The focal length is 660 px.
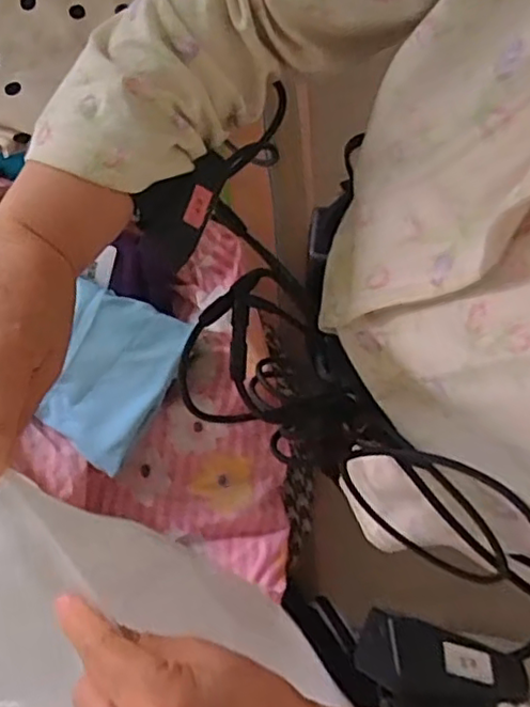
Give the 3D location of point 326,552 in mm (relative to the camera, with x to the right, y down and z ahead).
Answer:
(56, 208, 779)

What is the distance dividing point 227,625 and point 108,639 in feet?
0.355

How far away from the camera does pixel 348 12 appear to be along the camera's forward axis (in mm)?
317

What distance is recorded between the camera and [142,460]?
0.715m

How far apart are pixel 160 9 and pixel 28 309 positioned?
6.75 inches

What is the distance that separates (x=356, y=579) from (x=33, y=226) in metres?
0.559

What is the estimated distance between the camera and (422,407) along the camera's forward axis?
427 mm

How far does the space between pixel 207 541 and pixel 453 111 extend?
535 millimetres

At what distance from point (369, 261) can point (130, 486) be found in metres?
0.426

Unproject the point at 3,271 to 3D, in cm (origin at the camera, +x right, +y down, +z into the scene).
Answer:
(-13.0, -4.0, 30.9)

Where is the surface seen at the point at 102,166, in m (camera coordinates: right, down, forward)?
(-0.084, -0.096, 0.321)

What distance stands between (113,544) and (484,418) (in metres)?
0.195

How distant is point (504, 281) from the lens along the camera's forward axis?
0.313m

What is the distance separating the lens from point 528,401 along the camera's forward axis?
0.989ft

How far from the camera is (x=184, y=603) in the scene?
385mm

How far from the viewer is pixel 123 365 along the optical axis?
25.61 inches

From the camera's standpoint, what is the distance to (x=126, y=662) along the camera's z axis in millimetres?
286

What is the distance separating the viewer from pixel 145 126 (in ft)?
1.060
